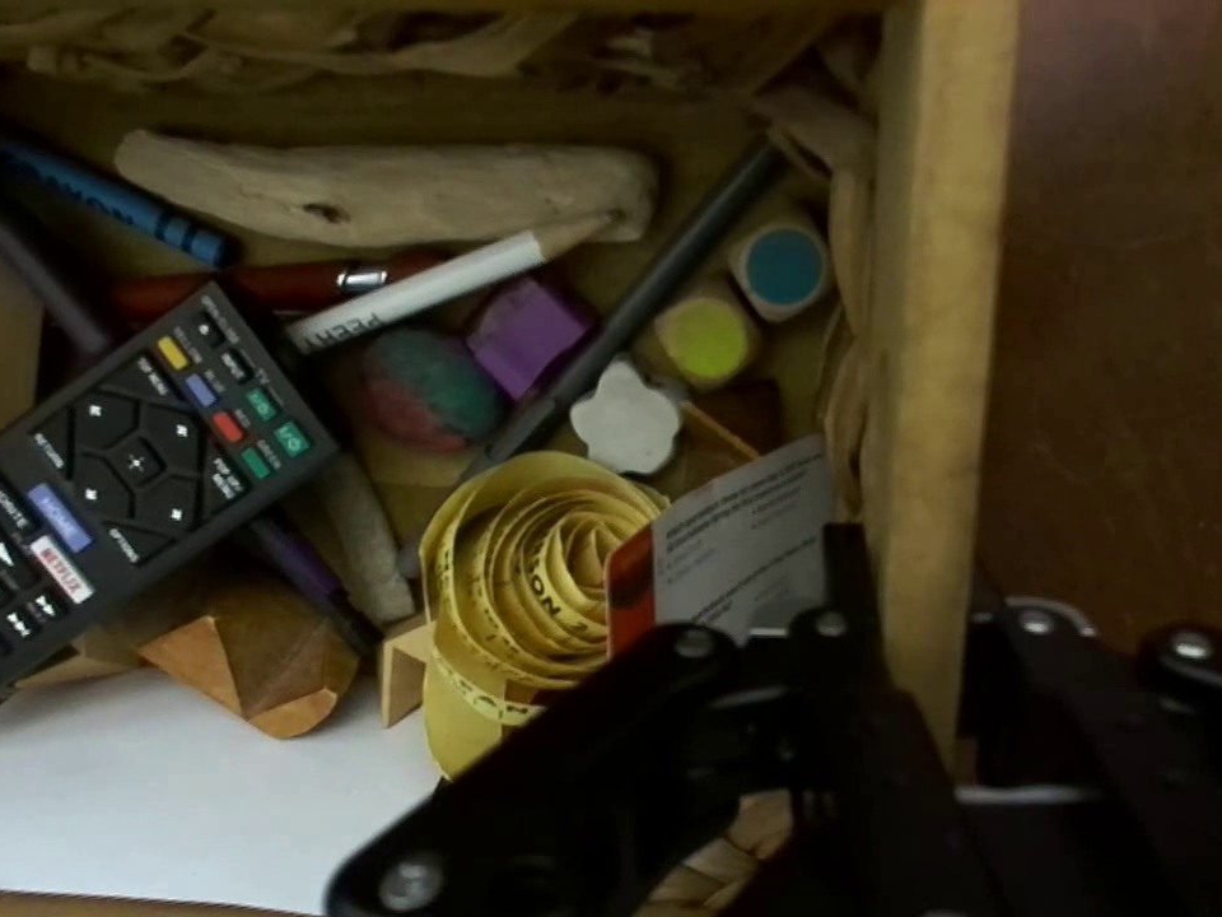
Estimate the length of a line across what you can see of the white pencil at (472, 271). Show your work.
Actual size ≈ 8.2 cm
Edges: (293, 341), (619, 214)
Apparent size = √((619 - 293)² + (341 - 214)²) = 350 px
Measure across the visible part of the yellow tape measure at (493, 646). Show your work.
Actual size ≈ 7.2 cm
Edges: (443, 771), (571, 456)
Apparent size = √((571 - 443)² + (771 - 456)²) = 340 px
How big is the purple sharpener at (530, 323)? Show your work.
Actual size ≈ 2.5 cm
Edges: (486, 371), (560, 292)
Apparent size = √((560 - 486)² + (371 - 292)²) = 108 px
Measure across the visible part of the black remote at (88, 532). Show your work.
Actual size ≈ 4.4 cm
Edges: (11, 425), (133, 595)
Apparent size = √((133 - 11)² + (595 - 425)²) = 209 px
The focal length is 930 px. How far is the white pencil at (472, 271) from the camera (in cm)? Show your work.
Depth = focal length · actual size / apparent size = 930 · 8.2 / 350 = 21.8 cm
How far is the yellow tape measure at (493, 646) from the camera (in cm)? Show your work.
Depth = focal length · actual size / apparent size = 930 · 7.2 / 340 = 19.7 cm
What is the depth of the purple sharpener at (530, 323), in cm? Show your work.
Depth = focal length · actual size / apparent size = 930 · 2.5 / 108 = 21.5 cm
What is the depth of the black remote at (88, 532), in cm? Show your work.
Depth = focal length · actual size / apparent size = 930 · 4.4 / 209 = 19.6 cm
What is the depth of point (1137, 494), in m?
0.24
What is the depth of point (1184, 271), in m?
0.23
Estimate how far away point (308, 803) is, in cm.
21.0
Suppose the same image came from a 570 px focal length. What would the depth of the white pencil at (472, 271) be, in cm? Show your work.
Depth = focal length · actual size / apparent size = 570 · 8.2 / 350 = 13.4 cm
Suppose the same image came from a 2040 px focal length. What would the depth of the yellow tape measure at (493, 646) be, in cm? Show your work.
Depth = focal length · actual size / apparent size = 2040 · 7.2 / 340 = 43.2 cm
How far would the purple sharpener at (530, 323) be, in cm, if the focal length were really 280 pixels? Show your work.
Depth = focal length · actual size / apparent size = 280 · 2.5 / 108 = 6.5 cm
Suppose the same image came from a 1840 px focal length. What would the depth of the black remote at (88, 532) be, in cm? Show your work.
Depth = focal length · actual size / apparent size = 1840 · 4.4 / 209 = 38.7 cm
